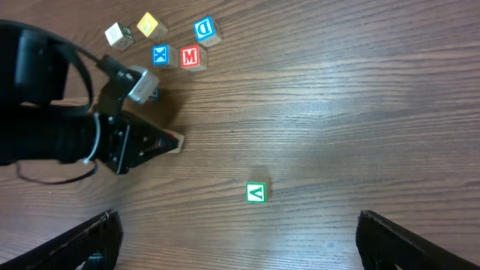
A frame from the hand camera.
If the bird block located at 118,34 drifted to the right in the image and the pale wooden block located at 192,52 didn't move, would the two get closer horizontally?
Yes.
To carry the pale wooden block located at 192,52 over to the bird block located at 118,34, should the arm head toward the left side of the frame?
Yes.
